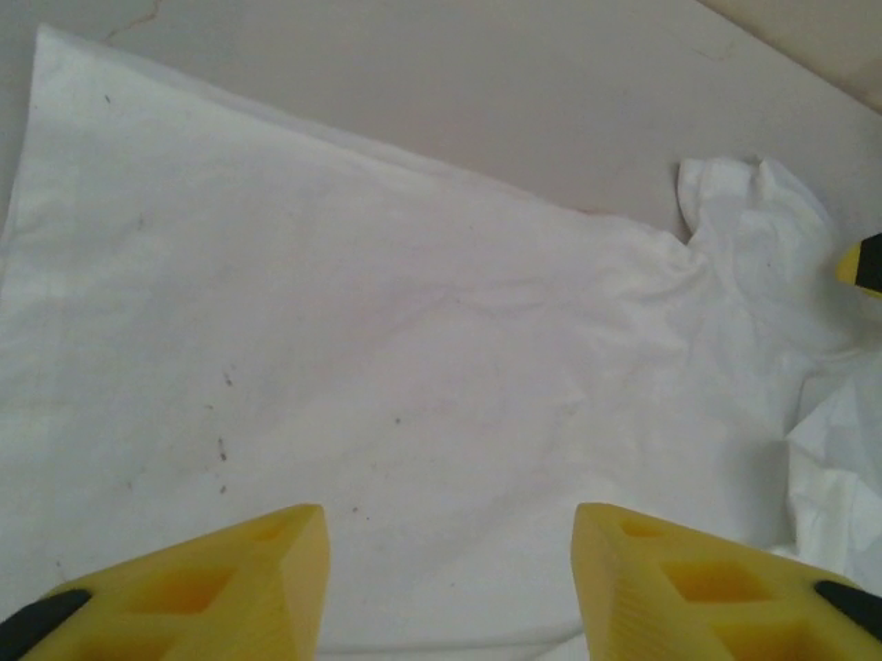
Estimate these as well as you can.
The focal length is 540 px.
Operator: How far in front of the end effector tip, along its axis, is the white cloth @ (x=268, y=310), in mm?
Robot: I'd say 162mm.
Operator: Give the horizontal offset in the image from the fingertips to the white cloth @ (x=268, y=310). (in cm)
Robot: 8.4cm to the left or so.
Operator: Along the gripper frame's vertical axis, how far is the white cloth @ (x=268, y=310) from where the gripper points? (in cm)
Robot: You'd move 3.0cm down.
